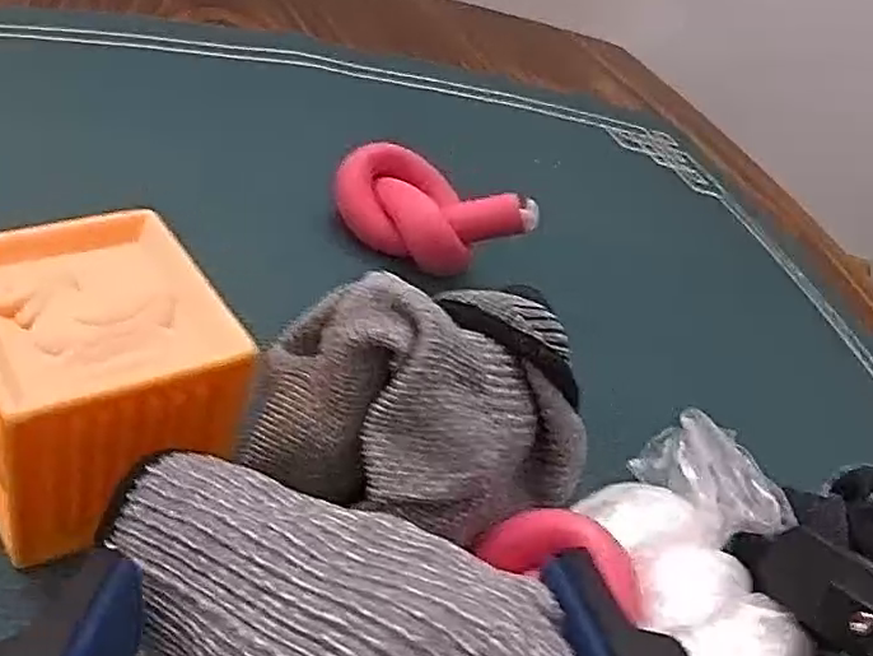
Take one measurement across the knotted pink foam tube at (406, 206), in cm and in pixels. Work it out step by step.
Physical size ≈ 6.1 cm
Edge pixels: (335, 177), (488, 240)
Size in the image = √((488 − 335)² + (240 − 177)²) = 165 px
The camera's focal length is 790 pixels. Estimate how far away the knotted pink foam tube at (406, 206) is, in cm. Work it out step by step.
Depth = focal length × physical size ÷ size in the image = 790 × 6.1 ÷ 165 = 29.2 cm
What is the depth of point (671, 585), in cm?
17.0
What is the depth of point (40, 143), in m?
0.29
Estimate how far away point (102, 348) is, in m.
0.15
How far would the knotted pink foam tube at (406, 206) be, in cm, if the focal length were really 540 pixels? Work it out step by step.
Depth = focal length × physical size ÷ size in the image = 540 × 6.1 ÷ 165 = 20.0 cm
